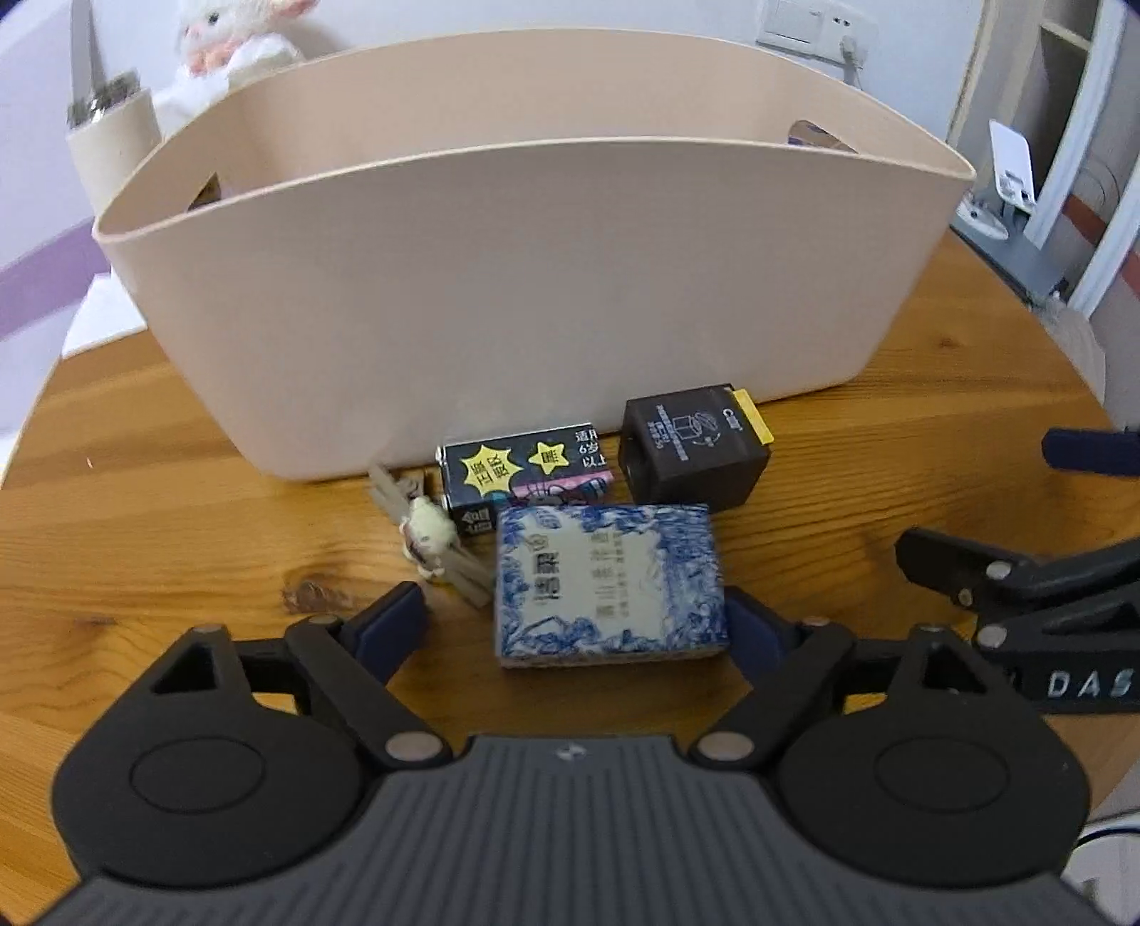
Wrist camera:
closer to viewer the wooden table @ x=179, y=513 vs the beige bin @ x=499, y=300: the beige bin
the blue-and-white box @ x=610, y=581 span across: 0.062 m
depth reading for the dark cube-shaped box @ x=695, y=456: 0.160 m
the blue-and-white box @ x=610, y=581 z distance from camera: 0.140 m
